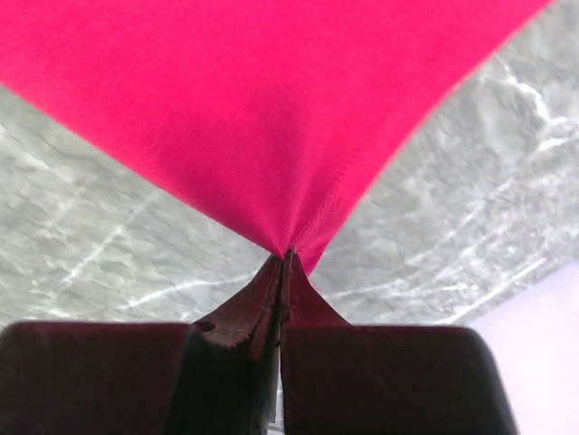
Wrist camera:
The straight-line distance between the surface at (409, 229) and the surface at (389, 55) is 11.4 centimetres.
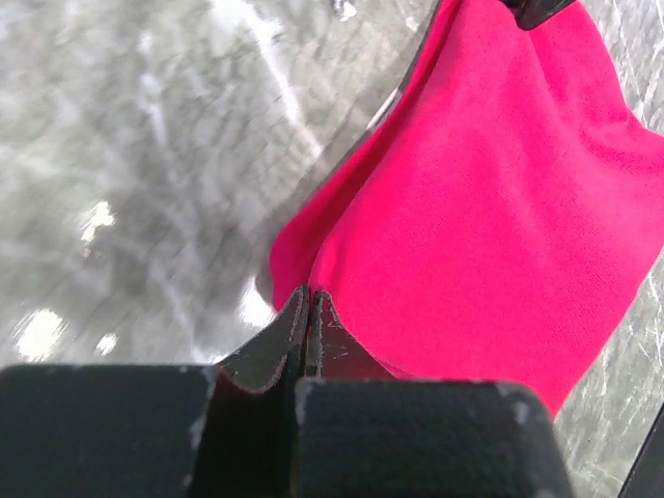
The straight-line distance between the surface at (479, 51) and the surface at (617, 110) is 10.2 centimetres.
